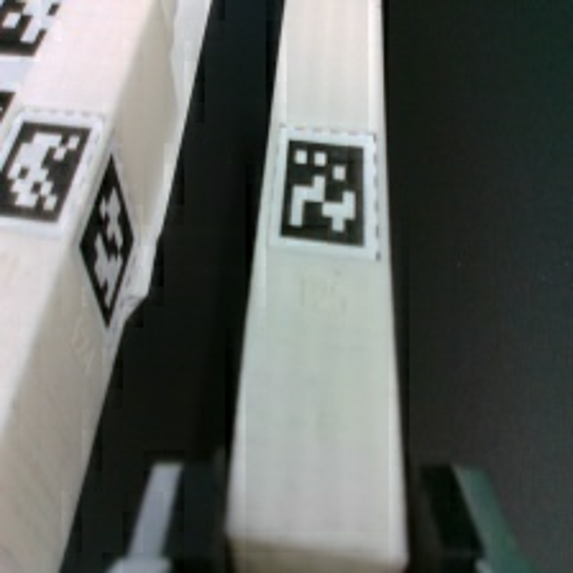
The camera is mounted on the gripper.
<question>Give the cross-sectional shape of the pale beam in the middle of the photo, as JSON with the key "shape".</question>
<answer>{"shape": "square or rectangular"}</answer>
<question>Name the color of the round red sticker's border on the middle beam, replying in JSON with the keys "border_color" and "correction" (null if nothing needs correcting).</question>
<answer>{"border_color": "white", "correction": "The sticker on the middle beam is not round and red; it is a rectangular black-and-white fiducial marker."}</answer>
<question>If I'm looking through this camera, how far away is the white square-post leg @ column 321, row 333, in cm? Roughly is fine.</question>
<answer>7 centimeters</answer>
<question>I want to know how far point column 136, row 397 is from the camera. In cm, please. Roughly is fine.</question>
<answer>11 centimeters</answer>
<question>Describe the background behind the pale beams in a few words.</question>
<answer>A plain, dark, nearly black surface</answer>
